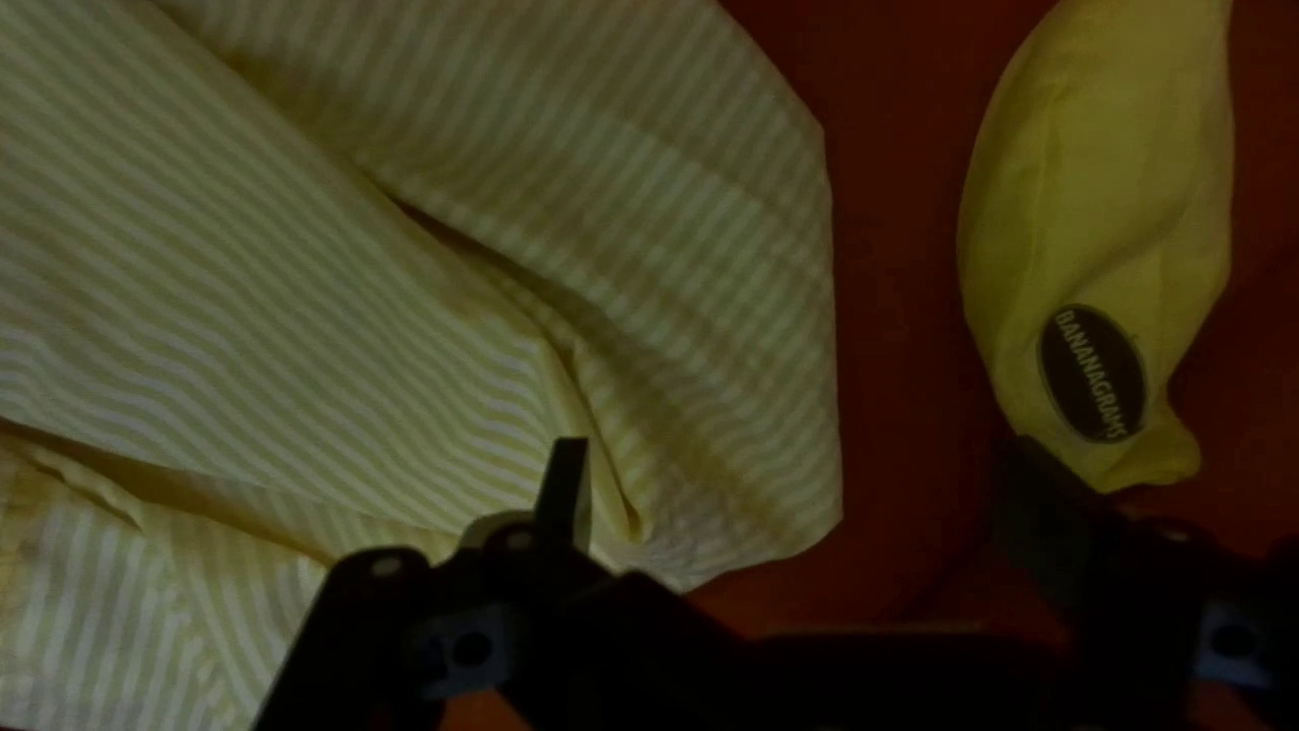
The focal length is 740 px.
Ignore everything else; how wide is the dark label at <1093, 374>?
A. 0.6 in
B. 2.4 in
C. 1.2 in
C.

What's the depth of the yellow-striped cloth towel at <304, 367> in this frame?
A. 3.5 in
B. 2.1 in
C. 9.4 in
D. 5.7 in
C.

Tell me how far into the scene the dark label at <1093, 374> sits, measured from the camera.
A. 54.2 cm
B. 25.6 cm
B.

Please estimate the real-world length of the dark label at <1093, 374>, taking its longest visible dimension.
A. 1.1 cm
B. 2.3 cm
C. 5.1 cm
C.

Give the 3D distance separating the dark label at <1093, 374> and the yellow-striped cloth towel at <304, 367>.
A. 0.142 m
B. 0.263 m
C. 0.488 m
B.

